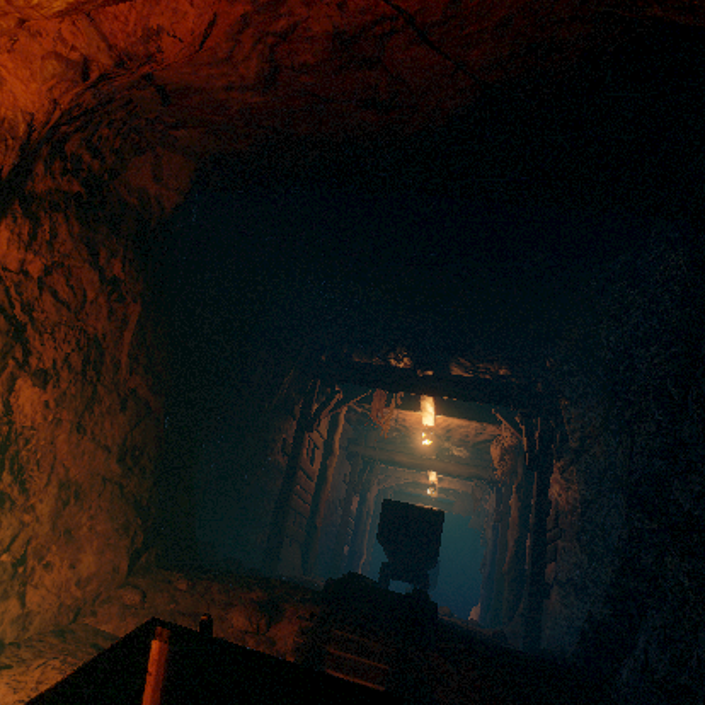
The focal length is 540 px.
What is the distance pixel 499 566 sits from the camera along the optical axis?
1466 centimetres

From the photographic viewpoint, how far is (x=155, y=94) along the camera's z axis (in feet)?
12.5

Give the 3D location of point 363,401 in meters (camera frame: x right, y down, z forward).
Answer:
(0.19, 1.12, 12.80)

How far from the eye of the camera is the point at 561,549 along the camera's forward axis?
1030cm

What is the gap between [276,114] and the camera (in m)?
4.23

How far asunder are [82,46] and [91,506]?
3.90 meters

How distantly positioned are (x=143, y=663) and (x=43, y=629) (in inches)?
130

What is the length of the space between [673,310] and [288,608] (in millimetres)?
4781

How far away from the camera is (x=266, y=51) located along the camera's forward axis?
3.32 metres

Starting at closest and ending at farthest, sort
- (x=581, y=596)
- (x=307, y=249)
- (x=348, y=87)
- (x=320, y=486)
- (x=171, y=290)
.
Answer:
(x=348, y=87)
(x=171, y=290)
(x=307, y=249)
(x=581, y=596)
(x=320, y=486)

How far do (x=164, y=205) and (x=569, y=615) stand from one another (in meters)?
8.86

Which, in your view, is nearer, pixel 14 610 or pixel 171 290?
pixel 14 610

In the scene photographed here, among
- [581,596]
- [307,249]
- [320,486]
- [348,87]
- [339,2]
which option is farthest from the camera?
[320,486]

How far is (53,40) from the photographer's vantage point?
2.78 meters

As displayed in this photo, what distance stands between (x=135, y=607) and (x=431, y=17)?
5072 mm

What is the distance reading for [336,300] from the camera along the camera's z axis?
934cm

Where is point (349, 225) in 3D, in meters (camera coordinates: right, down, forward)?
(-0.07, -1.65, 7.12)

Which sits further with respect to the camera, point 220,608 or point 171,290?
point 171,290

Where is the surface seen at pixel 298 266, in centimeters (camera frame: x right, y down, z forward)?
(-86, -133, 836)

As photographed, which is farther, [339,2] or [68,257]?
[68,257]

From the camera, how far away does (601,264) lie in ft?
23.5

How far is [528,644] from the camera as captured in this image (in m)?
8.37

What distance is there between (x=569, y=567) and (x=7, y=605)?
28.4 feet
